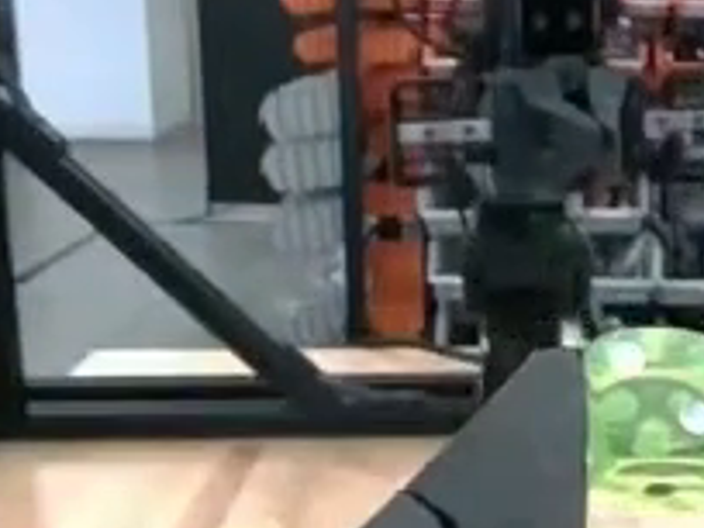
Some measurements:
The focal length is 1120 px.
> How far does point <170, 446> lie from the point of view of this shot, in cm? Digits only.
77.1
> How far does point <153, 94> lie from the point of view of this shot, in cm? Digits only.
518.0
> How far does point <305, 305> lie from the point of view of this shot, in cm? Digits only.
284.3
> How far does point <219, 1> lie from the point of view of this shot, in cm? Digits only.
394.0
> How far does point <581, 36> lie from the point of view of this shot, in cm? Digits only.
57.6
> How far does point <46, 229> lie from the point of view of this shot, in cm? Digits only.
417.0
